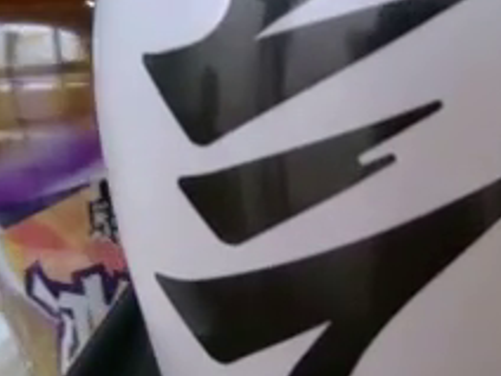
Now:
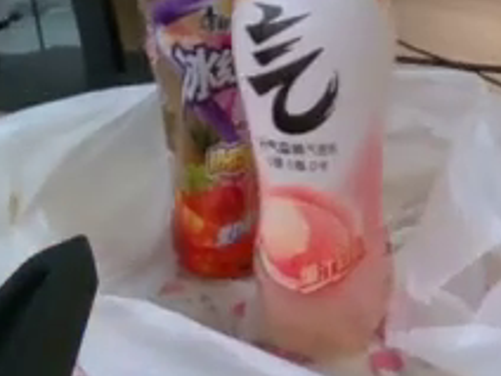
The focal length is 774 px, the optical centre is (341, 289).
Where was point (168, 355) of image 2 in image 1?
out of view
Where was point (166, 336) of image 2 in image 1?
out of view
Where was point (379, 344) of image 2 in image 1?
out of view
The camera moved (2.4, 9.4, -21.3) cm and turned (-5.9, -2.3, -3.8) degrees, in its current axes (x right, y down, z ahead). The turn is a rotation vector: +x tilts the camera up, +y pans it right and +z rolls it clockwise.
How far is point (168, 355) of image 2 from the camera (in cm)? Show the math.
In image 1: out of view, so can't triangulate
Depth by eye ~ 31.1 cm
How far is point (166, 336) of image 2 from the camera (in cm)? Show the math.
In image 1: out of view, so can't triangulate
Depth by eye ~ 31.3 cm
